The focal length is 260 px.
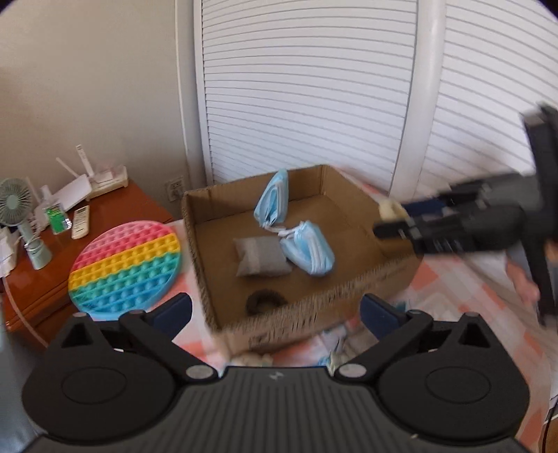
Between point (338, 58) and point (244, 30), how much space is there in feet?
1.027

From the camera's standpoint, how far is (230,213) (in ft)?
1.409

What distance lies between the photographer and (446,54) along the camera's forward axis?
27.8cm

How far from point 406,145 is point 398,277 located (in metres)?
0.283

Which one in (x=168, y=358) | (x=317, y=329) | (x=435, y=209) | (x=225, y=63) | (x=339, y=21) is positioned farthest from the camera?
(x=225, y=63)

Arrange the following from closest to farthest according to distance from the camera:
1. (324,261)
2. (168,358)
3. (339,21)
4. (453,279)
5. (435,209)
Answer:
(168,358)
(435,209)
(324,261)
(453,279)
(339,21)

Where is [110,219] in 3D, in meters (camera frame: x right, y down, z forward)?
(-0.397, -0.035, 0.535)

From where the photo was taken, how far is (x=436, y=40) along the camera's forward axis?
0.274 meters

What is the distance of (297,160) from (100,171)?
1.907 ft

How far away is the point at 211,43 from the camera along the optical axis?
2.174 ft

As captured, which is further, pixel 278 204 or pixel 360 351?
pixel 278 204

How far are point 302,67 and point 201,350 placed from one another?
23.78 inches

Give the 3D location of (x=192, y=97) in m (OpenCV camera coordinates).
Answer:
(-0.305, -0.506, 0.829)

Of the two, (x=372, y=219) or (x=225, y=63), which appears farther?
(x=225, y=63)

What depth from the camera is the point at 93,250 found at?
36.0 centimetres

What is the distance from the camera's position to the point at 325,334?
0.902ft

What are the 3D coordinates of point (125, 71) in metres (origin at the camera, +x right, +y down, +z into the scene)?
(-0.483, -0.524, 0.611)

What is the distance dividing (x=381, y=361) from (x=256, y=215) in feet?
1.124

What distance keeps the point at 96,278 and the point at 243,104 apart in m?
0.631

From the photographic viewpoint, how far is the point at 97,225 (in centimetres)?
51.6

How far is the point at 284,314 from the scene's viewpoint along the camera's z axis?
0.216 metres

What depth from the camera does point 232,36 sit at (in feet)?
1.954

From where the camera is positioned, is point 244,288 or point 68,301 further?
point 68,301
